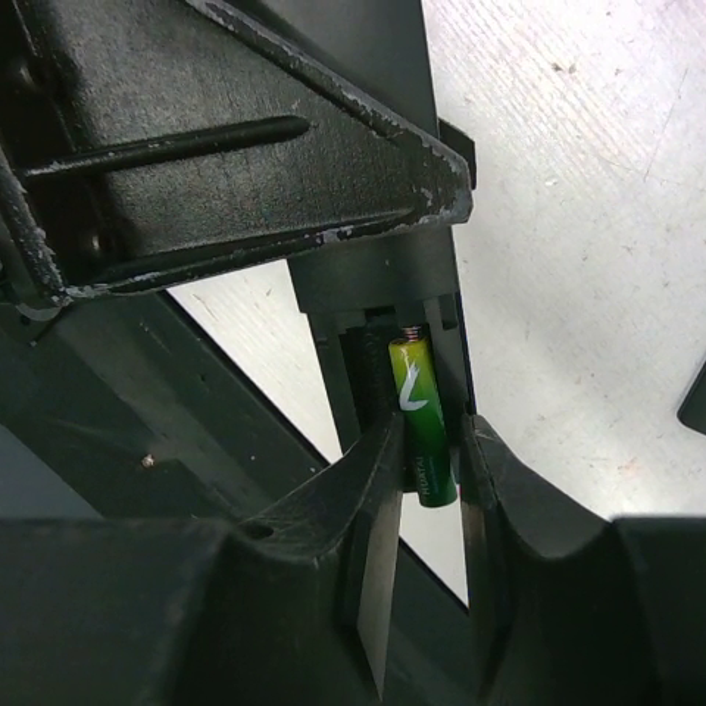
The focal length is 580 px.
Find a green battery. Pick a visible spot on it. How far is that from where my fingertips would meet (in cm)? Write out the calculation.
Where the fingertips would meet: at (429, 424), depth ≈ 14.9 cm
Green battery: at (412, 368), depth ≈ 14.0 cm
Forward = object depth - fingertip depth = 14.0 - 14.9 = -0.9 cm
Right of the fingertips ≈ -0.4 cm
Down from the fingertips ≈ -1.5 cm
Total distance = sqrt(forward^2 + right^2 + down^2) = sqrt((-0.9)^2 + (-0.4)^2 + (-1.5)^2) = 1.8 cm
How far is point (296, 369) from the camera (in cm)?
30.7
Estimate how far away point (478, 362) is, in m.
0.293
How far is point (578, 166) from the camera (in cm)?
26.0
